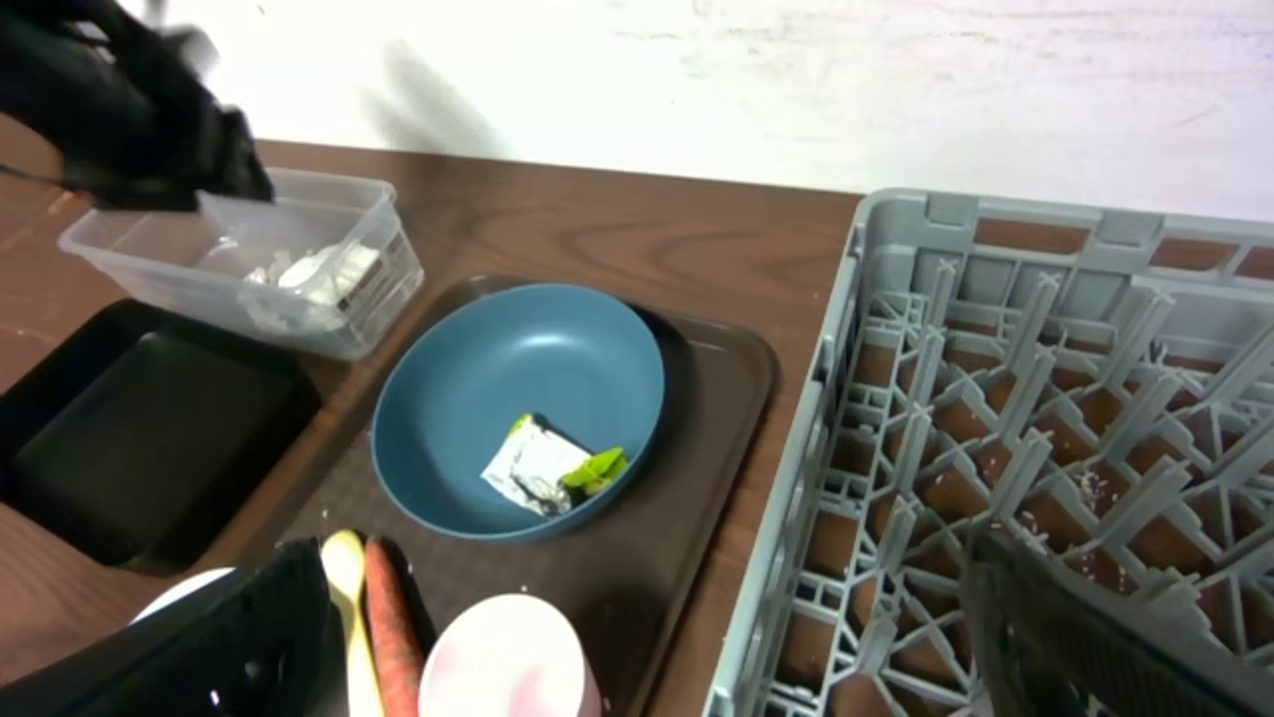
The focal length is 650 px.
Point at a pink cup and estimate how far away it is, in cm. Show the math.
Location: (506, 668)
Edge pixels: (430, 655), (582, 655)
Apparent size = 582 - 430 = 152 px
True size ≈ 7.2 cm
Distance = focal length * true size / apparent size = 650 * 7.2 / 152 = 30.8 cm
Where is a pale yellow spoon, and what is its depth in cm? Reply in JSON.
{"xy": [343, 548], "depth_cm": 43.0}
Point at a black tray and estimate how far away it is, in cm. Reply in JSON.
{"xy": [162, 409], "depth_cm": 55.8}
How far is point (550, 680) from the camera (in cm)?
28.3
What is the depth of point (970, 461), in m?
0.38
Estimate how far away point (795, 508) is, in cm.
32.6
